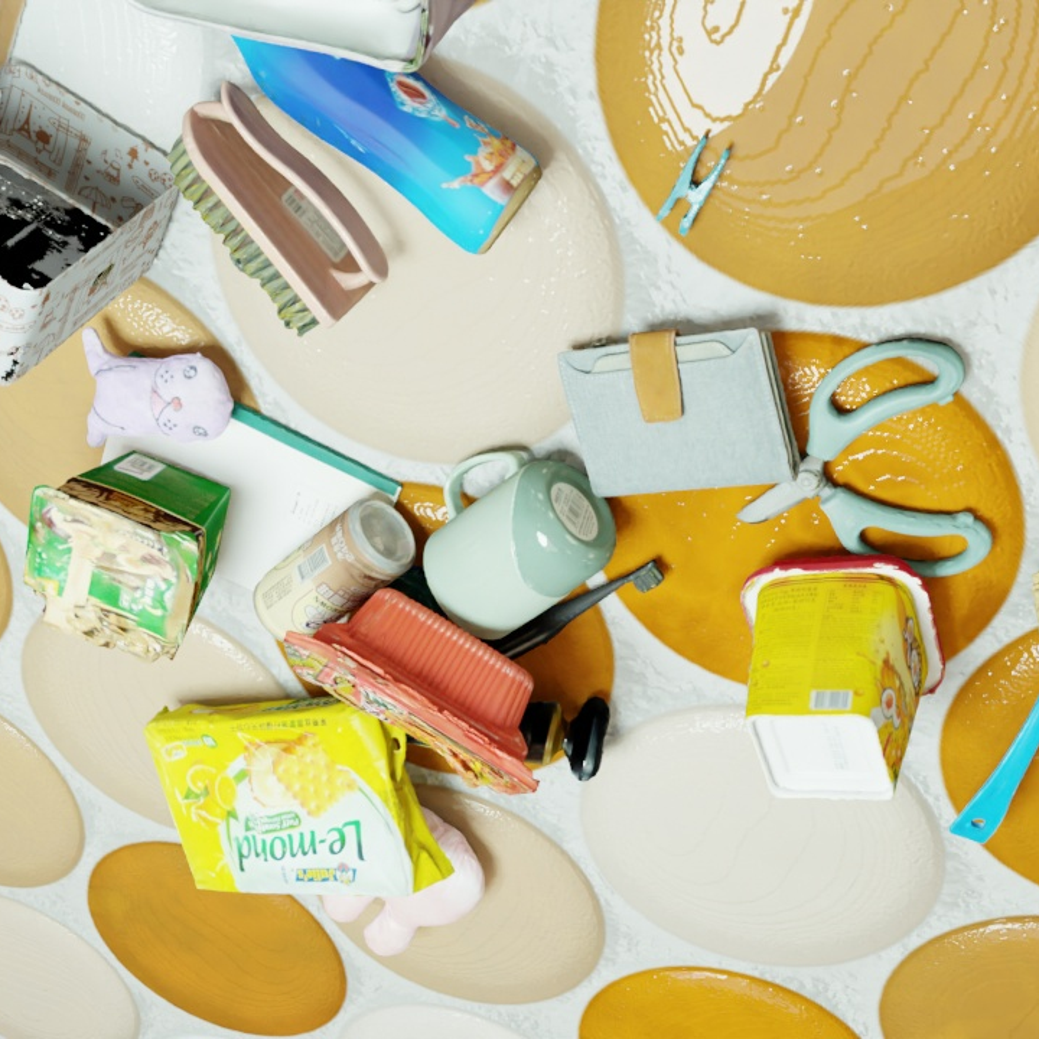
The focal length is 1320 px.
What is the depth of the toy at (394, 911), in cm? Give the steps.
Endpoints: (336, 922), (448, 824)
True size ≈ 12.3 cm
Apparent size = √((448 - 336)² + (922 - 824)²) = 149 px
Distance from the camera = focal length · true size / apparent size = 1320 · 12.3 / 149 = 109.0 cm
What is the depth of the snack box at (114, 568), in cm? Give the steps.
Endpoints: (134, 451), (134, 655)
True size ≈ 14.1 cm
Apparent size = 655 - 451 = 204 px
Distance from the camera = focal length · true size / apparent size = 1320 · 14.1 / 204 = 91.2 cm
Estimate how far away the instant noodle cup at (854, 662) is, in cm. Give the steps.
Endpoints: (847, 555), (847, 799)
True size ≈ 14.8 cm
Apparent size = 799 - 555 = 244 px
Distance from the camera = focal length · true size / apparent size = 1320 · 14.8 / 244 = 80.1 cm
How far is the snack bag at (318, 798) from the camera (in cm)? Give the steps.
Endpoints: (145, 729), (453, 870)
True size ≈ 26.4 cm
Apparent size = √((453 - 145)² + (870 - 729)²) = 339 px
Distance from the camera = focal length · true size / apparent size = 1320 · 26.4 / 339 = 102.8 cm
